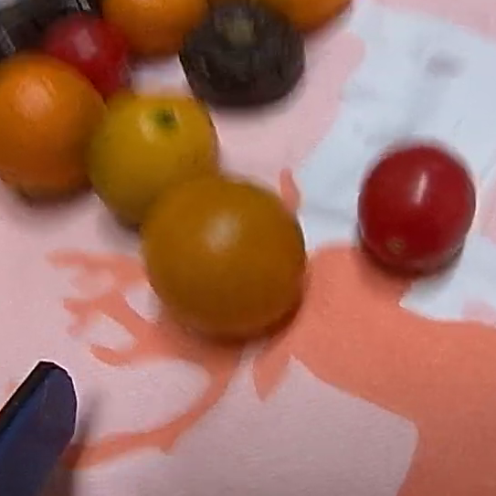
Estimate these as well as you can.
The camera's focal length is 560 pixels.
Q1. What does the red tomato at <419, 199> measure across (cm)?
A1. roughly 2.7cm

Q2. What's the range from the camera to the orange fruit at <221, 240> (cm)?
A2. roughly 11.5cm

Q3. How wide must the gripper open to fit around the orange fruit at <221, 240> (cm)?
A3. roughly 3.6cm

